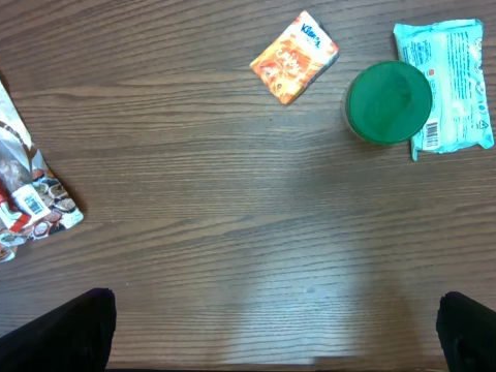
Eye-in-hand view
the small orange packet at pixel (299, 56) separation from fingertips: 27.5 cm
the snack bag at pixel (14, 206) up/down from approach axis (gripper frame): down 11.1 cm
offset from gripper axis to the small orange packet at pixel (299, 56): right 1.7 cm; up 5.0 cm
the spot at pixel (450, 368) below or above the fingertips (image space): below
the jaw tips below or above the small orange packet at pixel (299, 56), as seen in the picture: below
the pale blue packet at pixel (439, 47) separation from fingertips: 29.9 cm
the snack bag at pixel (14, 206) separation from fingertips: 42.2 cm
